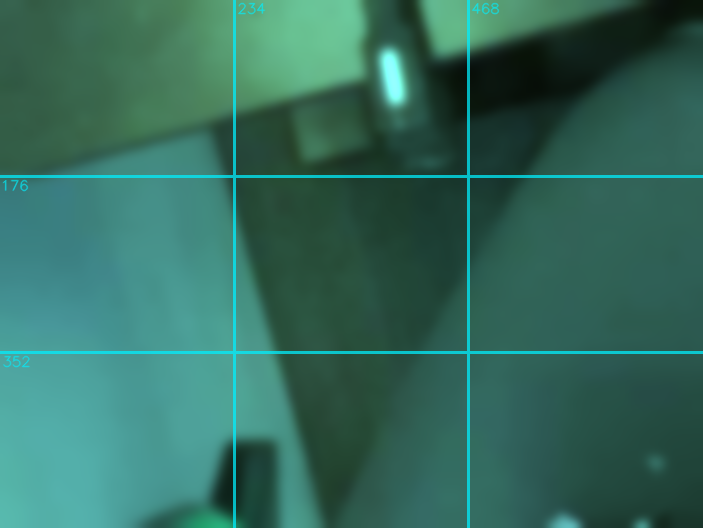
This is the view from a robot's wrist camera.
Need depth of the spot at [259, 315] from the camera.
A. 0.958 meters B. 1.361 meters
B
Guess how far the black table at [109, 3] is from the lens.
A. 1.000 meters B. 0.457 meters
B
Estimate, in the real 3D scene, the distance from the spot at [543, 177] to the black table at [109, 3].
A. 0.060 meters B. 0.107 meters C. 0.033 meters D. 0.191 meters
D
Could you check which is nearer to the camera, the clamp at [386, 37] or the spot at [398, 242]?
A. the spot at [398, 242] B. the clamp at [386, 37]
B
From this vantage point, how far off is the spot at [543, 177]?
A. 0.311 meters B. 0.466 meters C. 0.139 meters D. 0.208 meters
B
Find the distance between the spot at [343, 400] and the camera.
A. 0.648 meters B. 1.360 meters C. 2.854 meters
B
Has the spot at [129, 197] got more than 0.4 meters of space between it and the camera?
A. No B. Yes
B
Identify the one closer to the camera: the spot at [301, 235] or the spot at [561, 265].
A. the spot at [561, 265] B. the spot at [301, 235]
A
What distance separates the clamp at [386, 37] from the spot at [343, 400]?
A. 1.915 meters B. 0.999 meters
B
